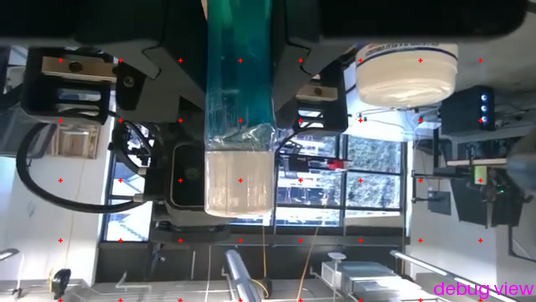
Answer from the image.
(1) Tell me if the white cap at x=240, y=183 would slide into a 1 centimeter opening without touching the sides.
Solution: No.
